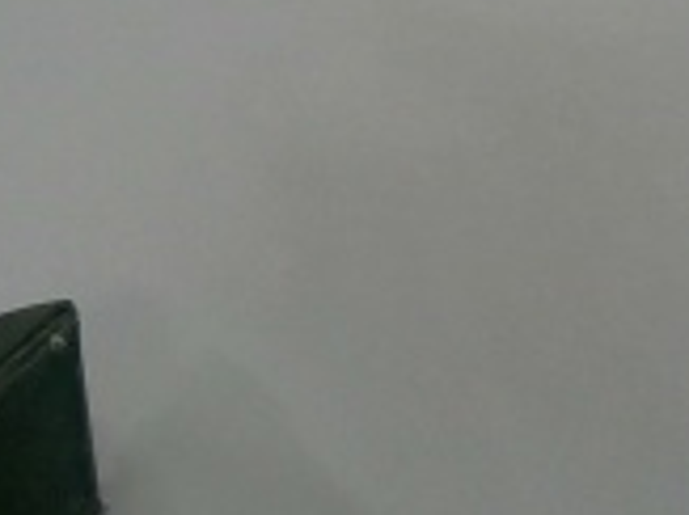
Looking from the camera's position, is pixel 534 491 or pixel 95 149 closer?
pixel 534 491

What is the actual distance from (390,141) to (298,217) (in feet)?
0.06

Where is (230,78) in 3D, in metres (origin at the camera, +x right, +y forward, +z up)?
(-0.017, 0.141, 0.027)

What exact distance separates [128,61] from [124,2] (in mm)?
12

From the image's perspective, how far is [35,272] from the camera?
0.422 ft

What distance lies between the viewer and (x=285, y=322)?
12.2 centimetres

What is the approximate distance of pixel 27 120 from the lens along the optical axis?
141mm

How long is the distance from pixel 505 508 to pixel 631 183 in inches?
1.96

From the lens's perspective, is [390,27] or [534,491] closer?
[534,491]

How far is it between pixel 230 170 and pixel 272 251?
15 mm

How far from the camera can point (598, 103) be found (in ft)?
0.44

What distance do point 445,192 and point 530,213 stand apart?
0.040 ft

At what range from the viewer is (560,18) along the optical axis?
0.14 metres

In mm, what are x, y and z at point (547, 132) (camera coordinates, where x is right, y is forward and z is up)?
(30, 132, 18)

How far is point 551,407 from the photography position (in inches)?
4.47

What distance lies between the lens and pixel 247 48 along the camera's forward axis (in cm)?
14.4

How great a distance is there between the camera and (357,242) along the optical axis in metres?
0.13

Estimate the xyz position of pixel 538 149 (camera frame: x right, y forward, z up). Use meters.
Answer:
(0.028, 0.131, 0.016)

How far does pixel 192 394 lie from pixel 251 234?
24 millimetres

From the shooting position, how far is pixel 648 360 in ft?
0.38
